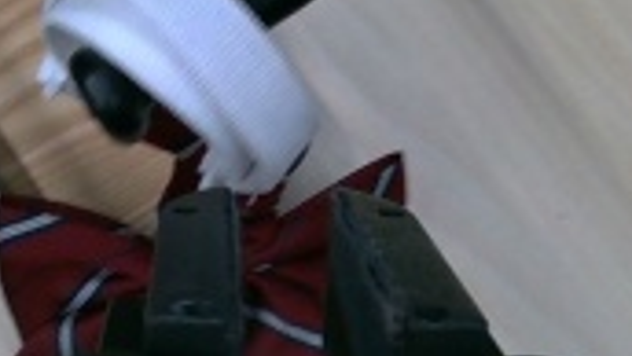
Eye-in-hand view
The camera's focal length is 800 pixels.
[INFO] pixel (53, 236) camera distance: 21.8cm.
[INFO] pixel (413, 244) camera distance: 9.3cm.
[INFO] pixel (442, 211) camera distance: 29.6cm.
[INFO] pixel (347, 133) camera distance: 29.5cm.
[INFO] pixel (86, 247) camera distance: 22.2cm.
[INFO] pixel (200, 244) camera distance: 8.9cm.
